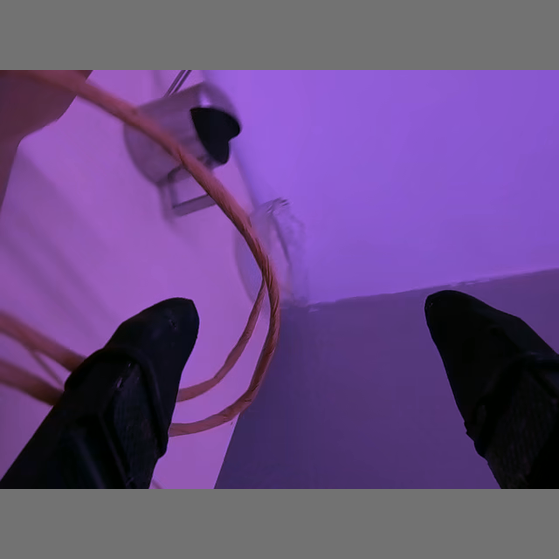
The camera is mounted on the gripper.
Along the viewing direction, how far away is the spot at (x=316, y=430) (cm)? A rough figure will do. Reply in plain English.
The distance from the camera to the spot at (x=316, y=430) is 46 centimeters.
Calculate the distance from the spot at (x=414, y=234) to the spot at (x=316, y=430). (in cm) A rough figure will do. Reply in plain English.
The straight-line distance between the spot at (x=414, y=234) and the spot at (x=316, y=430) is 36 centimeters.
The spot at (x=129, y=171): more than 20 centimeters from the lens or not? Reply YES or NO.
YES.
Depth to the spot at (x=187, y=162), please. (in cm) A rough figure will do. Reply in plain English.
The photo places the spot at (x=187, y=162) at a depth of 15 centimeters.
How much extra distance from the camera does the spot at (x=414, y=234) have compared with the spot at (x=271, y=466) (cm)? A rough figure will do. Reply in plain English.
Relative to the spot at (x=271, y=466), the spot at (x=414, y=234) is further back by 16 centimeters.
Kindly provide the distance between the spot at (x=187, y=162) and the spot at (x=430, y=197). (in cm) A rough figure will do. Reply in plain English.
The distance separating the spot at (x=187, y=162) and the spot at (x=430, y=197) is roughly 50 centimeters.
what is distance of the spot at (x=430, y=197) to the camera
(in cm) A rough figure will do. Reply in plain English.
Measured from the camera, the spot at (x=430, y=197) is 55 centimeters away.
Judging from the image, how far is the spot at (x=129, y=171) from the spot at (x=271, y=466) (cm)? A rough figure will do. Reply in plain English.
Going straight from the spot at (x=129, y=171) to the spot at (x=271, y=466) covers 38 centimeters.
